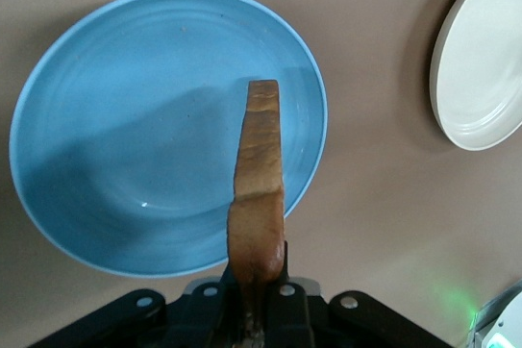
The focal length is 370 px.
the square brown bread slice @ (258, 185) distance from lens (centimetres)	13
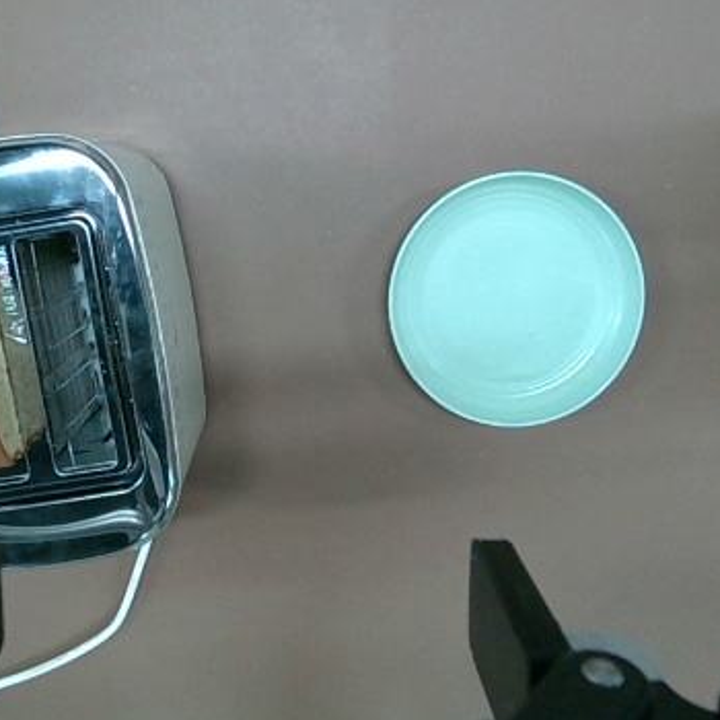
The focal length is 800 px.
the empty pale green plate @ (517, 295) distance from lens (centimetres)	63
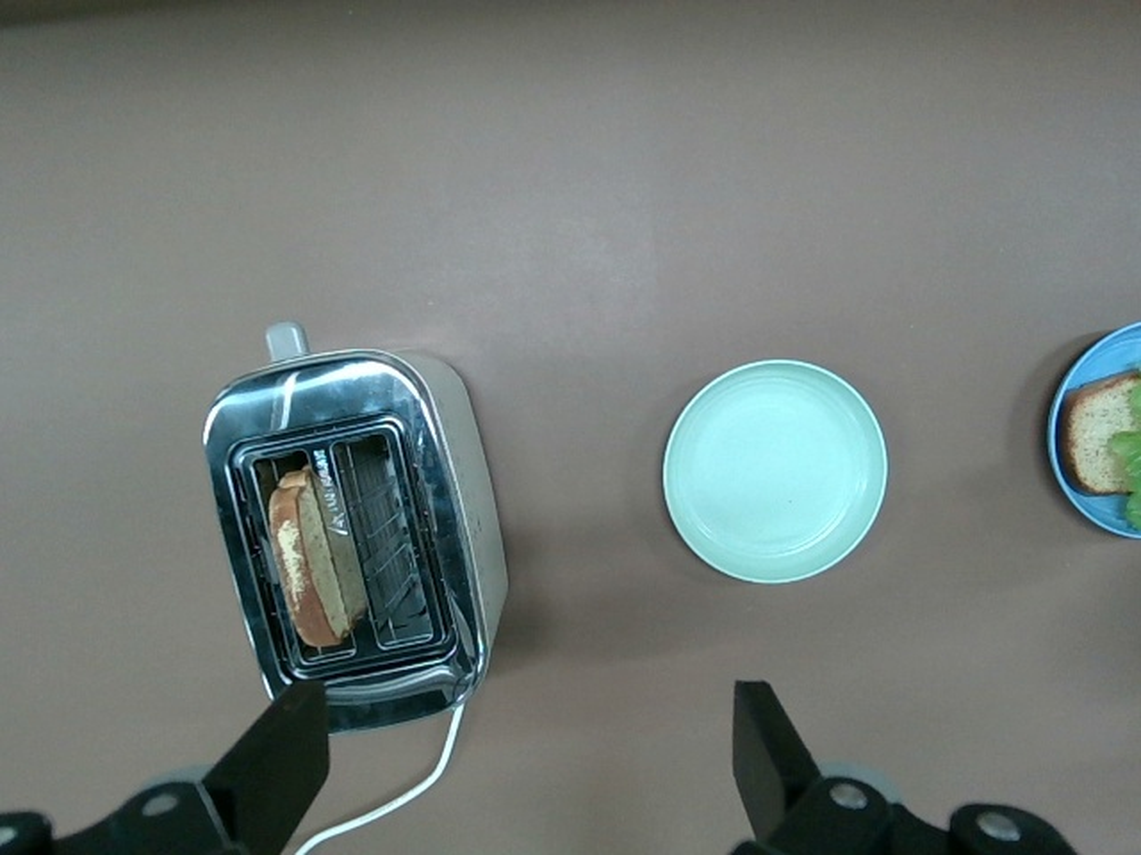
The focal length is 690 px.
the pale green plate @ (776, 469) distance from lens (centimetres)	62
